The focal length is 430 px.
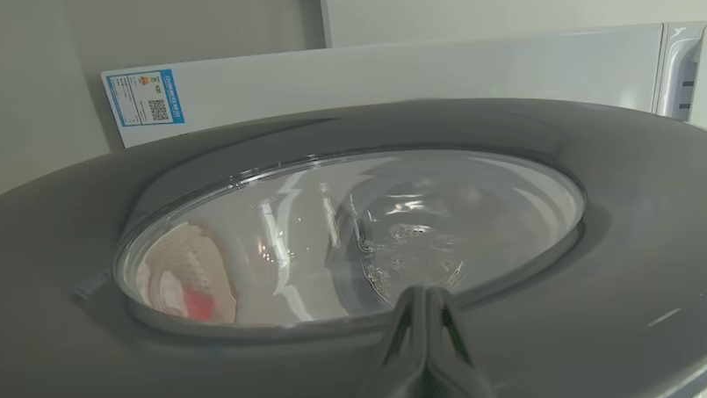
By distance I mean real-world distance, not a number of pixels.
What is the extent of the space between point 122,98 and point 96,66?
0.226 ft

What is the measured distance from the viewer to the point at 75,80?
0.598 metres

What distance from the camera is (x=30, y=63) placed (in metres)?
0.556

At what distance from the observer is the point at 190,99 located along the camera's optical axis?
55.6cm

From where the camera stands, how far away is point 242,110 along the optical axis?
1.769 ft

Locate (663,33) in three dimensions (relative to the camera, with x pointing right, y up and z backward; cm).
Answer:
(28.2, 15.3, -36.6)

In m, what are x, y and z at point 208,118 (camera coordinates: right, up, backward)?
(-0.169, 0.095, -0.559)

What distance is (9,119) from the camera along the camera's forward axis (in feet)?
1.729

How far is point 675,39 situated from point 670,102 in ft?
0.188

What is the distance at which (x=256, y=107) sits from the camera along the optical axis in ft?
1.742

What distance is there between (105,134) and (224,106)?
0.618ft

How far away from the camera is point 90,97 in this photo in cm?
60.8

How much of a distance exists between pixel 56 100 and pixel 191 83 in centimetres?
17.4

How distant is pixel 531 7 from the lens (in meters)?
0.803

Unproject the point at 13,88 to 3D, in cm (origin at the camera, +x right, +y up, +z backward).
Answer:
(-37.0, 12.0, -53.5)

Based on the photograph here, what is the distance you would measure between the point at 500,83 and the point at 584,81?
0.266ft

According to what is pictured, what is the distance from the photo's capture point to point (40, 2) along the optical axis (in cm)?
57.5
